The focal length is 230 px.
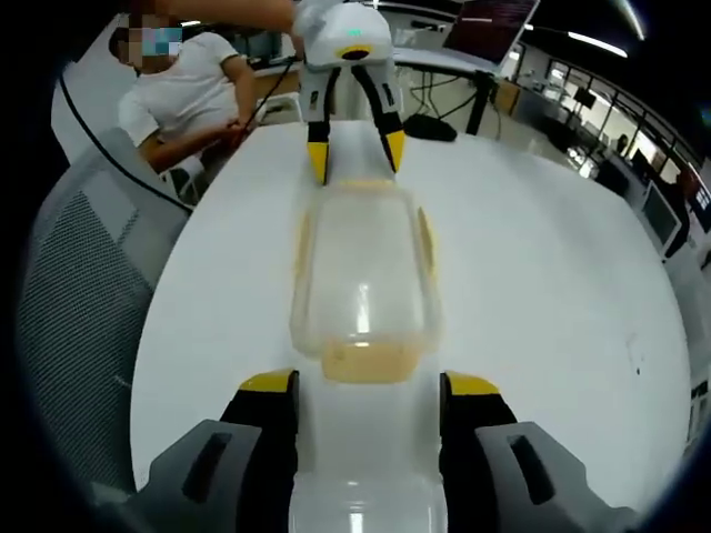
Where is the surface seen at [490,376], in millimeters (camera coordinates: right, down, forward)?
(94, 80, 146)

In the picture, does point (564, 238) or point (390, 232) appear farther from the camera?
point (564, 238)

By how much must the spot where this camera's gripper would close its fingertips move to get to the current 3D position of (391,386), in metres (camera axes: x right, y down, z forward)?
(0.006, 0.023, 0.015)

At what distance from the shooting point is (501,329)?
168 mm

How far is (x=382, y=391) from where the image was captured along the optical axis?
141 millimetres

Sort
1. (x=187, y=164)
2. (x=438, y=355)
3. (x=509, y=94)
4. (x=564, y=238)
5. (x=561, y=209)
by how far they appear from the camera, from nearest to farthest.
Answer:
(x=438, y=355), (x=564, y=238), (x=561, y=209), (x=187, y=164), (x=509, y=94)

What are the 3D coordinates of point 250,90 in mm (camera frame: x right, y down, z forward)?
(-372, -581, 524)

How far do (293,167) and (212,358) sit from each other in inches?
9.70

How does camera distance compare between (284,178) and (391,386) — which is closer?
(391,386)

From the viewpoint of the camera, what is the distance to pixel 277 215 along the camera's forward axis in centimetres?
22.7

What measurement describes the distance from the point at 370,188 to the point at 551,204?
0.30 m

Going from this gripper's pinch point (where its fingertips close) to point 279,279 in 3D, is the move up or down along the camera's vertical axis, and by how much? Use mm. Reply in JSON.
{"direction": "up", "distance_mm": 48}

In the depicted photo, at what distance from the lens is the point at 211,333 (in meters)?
0.15

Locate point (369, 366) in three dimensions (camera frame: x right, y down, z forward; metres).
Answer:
(0.002, 0.063, 0.144)

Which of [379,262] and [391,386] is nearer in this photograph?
[391,386]

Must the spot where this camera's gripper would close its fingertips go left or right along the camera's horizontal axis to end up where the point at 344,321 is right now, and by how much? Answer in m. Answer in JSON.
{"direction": "left", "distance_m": 0.026}

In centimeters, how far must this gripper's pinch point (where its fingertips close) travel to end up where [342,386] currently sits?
3.7

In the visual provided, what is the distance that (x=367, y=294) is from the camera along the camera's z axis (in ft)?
0.59

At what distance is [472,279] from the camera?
194mm

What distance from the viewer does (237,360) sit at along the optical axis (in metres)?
0.14

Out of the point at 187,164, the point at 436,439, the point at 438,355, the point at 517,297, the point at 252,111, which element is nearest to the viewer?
the point at 436,439

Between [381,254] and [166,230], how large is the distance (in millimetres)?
249

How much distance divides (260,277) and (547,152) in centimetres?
402.0

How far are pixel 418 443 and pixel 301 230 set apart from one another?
0.20m

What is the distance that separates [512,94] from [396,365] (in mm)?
5193

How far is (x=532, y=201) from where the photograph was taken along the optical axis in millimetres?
278

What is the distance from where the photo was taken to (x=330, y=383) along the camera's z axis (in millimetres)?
142
